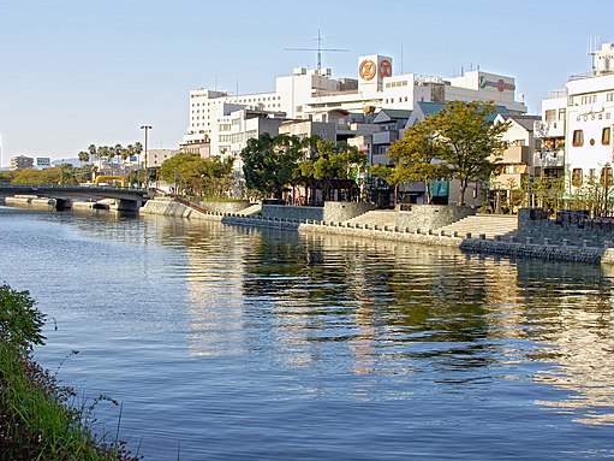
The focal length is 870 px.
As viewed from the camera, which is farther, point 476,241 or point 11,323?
point 476,241

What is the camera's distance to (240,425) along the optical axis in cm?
1645

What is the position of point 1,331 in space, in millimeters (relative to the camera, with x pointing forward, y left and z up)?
(14400, 5134, -1701)

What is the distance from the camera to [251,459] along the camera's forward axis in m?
14.5

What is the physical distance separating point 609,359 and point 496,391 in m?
5.74

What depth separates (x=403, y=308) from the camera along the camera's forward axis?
33659 mm

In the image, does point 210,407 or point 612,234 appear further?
point 612,234

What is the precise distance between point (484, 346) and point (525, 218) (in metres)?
39.1

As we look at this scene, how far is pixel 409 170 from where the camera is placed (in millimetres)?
79825

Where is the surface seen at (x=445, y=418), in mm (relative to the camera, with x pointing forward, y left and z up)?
(17465, -2732, -3717)

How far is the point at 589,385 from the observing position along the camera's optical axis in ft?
68.4

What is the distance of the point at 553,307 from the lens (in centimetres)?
3452

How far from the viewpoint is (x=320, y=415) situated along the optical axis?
685 inches

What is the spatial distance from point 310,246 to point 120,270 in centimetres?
2388

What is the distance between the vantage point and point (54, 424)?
8.40 m

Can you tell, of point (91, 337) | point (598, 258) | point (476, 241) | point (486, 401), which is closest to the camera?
point (486, 401)

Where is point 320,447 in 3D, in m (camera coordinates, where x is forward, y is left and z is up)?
(15.30, -0.23, -3.79)

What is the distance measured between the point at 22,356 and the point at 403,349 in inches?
556

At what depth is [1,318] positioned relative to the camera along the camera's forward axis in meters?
14.9

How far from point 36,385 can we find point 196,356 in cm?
1268

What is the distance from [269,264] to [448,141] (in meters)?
32.3

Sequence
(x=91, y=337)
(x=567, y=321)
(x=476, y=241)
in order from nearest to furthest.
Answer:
(x=91, y=337) < (x=567, y=321) < (x=476, y=241)
